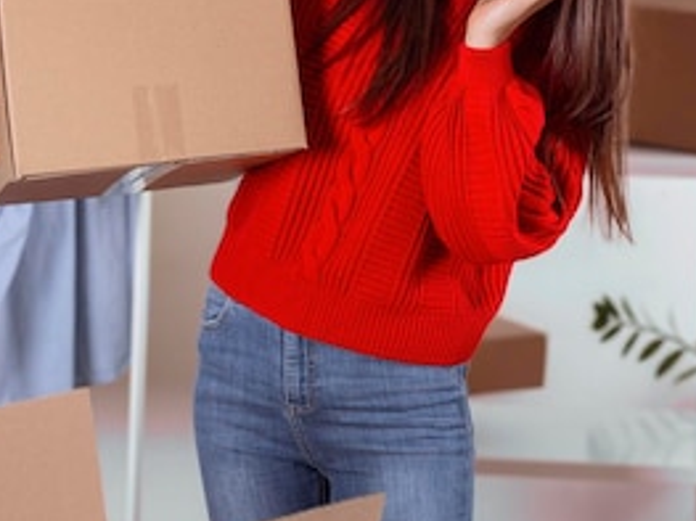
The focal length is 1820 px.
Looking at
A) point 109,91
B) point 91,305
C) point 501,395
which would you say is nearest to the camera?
point 109,91

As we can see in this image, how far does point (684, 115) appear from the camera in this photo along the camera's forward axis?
2633 millimetres

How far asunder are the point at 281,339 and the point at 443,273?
0.16 m

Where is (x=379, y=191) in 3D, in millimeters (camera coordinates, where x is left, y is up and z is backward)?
(-29, 62, -1643)

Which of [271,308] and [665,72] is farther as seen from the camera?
[665,72]

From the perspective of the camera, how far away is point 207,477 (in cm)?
174

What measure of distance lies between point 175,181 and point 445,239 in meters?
0.28

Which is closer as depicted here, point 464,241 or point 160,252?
point 464,241

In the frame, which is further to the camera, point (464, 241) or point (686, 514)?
point (686, 514)

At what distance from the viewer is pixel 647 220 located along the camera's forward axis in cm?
310

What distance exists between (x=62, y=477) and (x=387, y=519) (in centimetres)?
59

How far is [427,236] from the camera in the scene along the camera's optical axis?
1.68 m

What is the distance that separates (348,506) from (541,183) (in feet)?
2.20

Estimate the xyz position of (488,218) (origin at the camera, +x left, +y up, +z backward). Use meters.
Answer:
(-0.12, 0.04, -1.58)

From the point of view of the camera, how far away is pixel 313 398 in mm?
1662

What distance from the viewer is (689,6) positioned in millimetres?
2610

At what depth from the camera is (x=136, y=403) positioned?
2643mm

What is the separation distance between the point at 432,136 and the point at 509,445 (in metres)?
1.19

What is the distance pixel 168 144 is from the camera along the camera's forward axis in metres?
1.50

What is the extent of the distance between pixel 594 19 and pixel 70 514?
2.34 feet

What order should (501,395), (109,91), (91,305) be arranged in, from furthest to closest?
(501,395) > (91,305) > (109,91)

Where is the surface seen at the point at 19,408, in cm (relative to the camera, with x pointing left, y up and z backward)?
(20, -9, -111)

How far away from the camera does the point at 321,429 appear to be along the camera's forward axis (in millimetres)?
1676
